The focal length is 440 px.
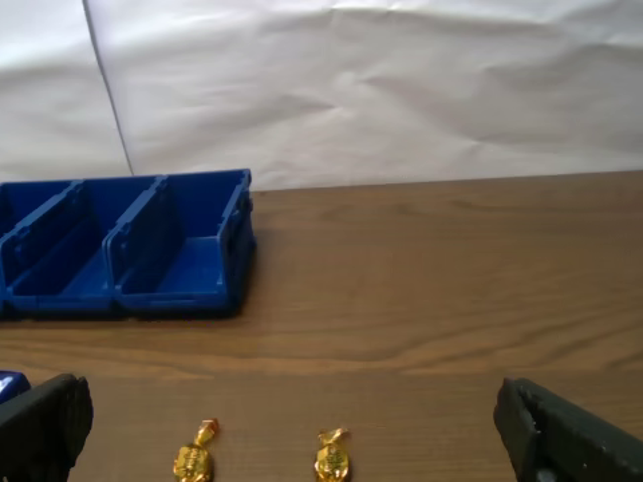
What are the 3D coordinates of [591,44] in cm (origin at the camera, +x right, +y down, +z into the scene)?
(30.6, -22.3, 51.4)

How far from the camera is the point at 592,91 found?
53.9 cm

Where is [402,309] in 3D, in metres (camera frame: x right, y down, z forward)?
(0.070, 0.060, 0.384)

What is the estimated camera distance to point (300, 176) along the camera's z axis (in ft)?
1.966

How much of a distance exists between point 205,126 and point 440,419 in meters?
0.447

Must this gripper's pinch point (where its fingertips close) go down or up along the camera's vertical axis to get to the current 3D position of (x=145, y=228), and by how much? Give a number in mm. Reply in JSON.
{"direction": "up", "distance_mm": 43}

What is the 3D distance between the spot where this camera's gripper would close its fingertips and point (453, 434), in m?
0.217

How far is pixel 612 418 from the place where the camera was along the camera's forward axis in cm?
28.2

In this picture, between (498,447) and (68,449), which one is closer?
(68,449)

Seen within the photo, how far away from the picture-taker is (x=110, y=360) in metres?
0.344

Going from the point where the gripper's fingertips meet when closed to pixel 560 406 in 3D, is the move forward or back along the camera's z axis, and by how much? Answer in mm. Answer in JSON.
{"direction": "back", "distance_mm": 17}

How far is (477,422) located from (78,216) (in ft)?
1.396

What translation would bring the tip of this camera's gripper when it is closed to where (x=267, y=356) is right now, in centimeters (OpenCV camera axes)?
(-3.8, 5.9, 24.2)

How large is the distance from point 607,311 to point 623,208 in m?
0.211

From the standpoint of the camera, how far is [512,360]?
32.7 cm

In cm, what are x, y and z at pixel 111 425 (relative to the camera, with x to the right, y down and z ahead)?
(-14.4, 12.6, 29.1)

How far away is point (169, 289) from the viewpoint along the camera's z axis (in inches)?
16.47

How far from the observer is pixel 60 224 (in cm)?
43.0

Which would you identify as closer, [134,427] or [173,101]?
[134,427]

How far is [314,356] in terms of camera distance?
0.339 m

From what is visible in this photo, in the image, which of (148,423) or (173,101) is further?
(173,101)

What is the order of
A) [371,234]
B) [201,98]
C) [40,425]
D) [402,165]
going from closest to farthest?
[40,425], [371,234], [201,98], [402,165]

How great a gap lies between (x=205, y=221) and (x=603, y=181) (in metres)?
0.503

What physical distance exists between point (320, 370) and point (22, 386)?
21.7 centimetres

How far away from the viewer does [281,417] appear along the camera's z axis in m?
0.293

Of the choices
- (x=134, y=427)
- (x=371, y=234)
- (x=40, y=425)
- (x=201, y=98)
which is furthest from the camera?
(x=201, y=98)

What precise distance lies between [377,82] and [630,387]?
39.7cm
